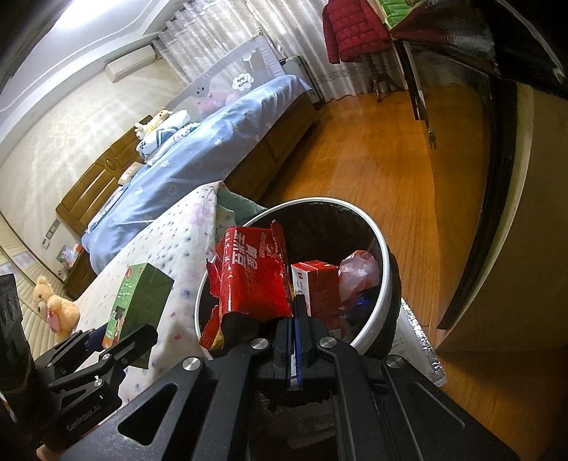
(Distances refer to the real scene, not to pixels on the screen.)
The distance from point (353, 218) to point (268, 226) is 0.110 meters.
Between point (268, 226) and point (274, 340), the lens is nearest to point (274, 340).
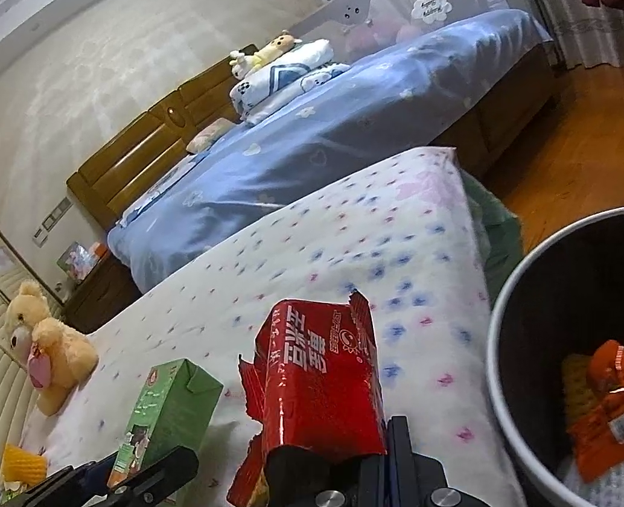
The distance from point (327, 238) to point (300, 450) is 0.248 meters.
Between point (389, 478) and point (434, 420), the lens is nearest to point (389, 478).
